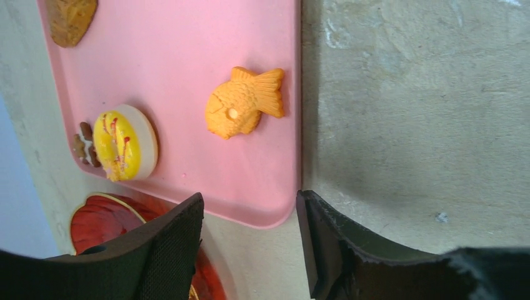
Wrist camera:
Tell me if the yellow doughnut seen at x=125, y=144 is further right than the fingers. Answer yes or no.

no

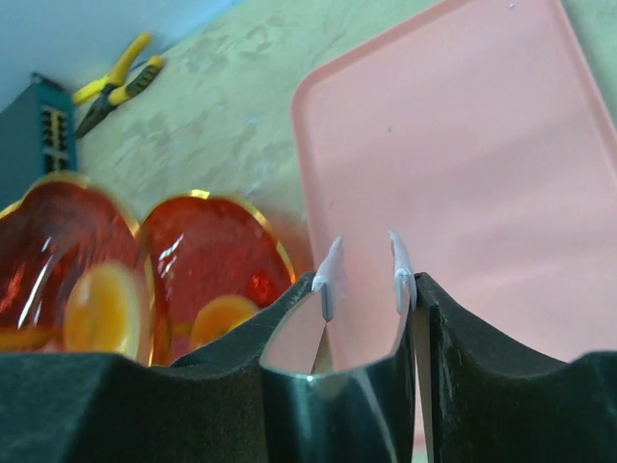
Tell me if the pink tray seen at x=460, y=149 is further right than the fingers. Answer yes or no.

yes

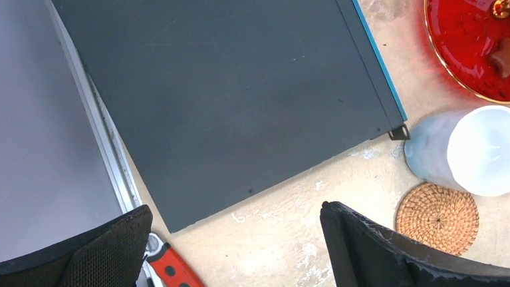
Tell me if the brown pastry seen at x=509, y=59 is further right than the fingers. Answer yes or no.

yes

